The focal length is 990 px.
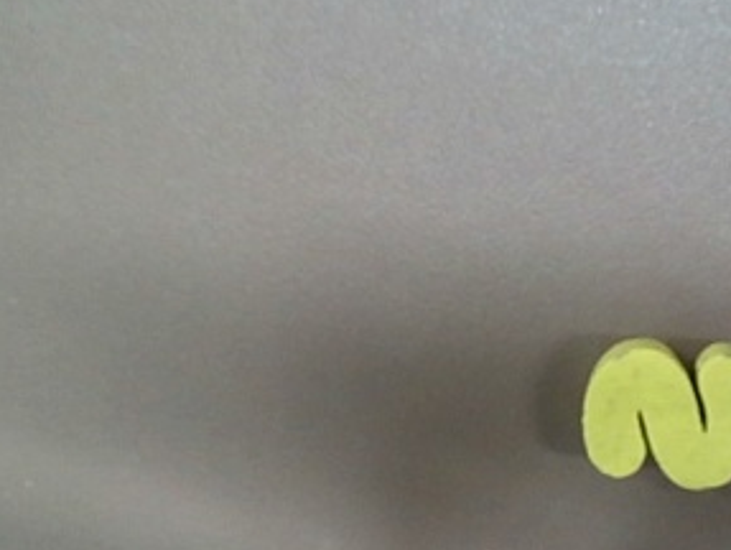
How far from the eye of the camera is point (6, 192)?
15.5 centimetres

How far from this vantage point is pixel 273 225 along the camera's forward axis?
0.481 ft

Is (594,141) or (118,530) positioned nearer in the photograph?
(594,141)

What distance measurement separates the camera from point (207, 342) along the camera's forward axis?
0.151 m

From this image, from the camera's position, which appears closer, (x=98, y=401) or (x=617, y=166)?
(x=617, y=166)

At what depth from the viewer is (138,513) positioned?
0.158 meters

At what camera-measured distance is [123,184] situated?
0.150m

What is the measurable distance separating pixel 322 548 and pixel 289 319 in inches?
1.42

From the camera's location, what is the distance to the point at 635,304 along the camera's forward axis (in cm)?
13.7

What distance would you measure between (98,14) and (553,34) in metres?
0.064

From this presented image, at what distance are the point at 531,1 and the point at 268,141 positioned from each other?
0.136 feet

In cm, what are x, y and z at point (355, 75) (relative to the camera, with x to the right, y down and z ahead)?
(-0.1, -2.7, 14.1)

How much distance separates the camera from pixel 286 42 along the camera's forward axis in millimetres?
143

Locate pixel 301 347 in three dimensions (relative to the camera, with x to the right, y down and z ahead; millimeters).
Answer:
(-9, 11, 148)

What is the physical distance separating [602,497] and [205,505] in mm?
61

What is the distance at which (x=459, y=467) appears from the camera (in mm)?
146

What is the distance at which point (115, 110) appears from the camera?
5.87 inches

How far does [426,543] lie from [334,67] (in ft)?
0.233

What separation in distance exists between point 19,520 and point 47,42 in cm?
7.3

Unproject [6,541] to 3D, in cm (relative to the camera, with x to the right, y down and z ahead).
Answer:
(-5.7, 4.3, 16.3)
